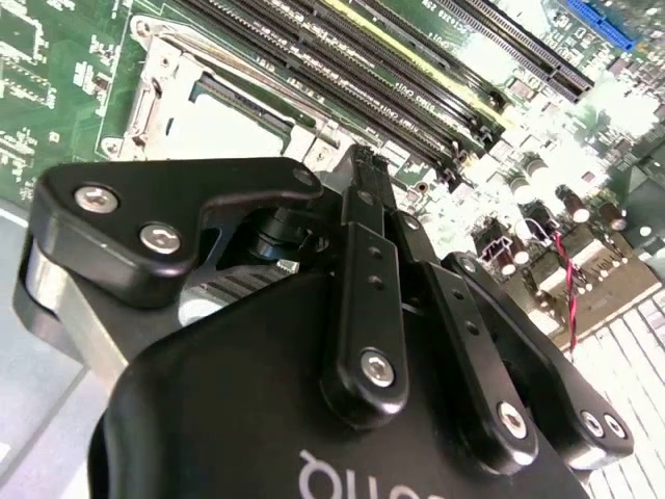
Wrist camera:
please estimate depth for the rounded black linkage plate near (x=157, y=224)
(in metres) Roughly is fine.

Around 0.08 m

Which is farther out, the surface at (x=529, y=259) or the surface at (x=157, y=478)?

The surface at (x=529, y=259)

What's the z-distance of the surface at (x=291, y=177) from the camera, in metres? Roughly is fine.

Around 0.12 m

